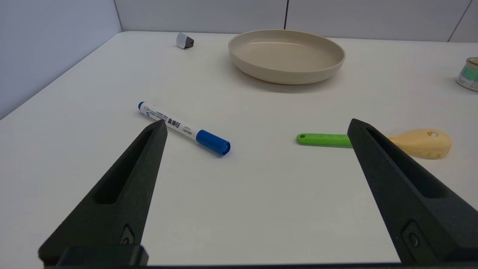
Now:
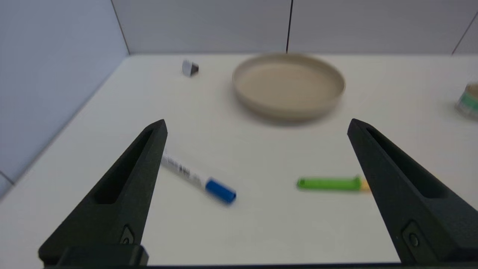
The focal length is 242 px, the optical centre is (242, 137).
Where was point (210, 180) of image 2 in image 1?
[201, 132]
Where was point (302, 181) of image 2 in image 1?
[301, 137]
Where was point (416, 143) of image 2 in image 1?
[418, 108]
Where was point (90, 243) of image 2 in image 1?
on the gripper
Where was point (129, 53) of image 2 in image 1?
[122, 29]
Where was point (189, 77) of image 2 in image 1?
[183, 49]
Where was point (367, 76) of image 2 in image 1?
[366, 54]
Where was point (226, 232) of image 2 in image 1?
[217, 180]
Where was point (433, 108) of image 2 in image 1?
[433, 81]
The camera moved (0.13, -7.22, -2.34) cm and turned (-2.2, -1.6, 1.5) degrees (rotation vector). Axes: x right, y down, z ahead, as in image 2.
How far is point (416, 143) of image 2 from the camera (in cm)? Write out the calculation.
Same point in image 1: (418, 108)
Lens distortion: small
With the camera's turn undone = (418, 108) rotated by (2.2, 1.6, -1.5) degrees = (429, 93)
Disparity in y = 93 - 143 = -50 px
Pixels from centre = 93 - 137 = -44 px
Depth = (focal length · move down - pixels from centre · move ahead) / disparity = (242 · (-7.22) - (-44) · (-2.34)) / (-50) = (-1747.24 - 102.96) / (-50) = -1850.2 / (-50) = 37.0 cm
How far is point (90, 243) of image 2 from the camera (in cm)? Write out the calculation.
Same point in image 1: it moves with the camera, so can't triangulate
Depth by eye ≈ 6.2 cm
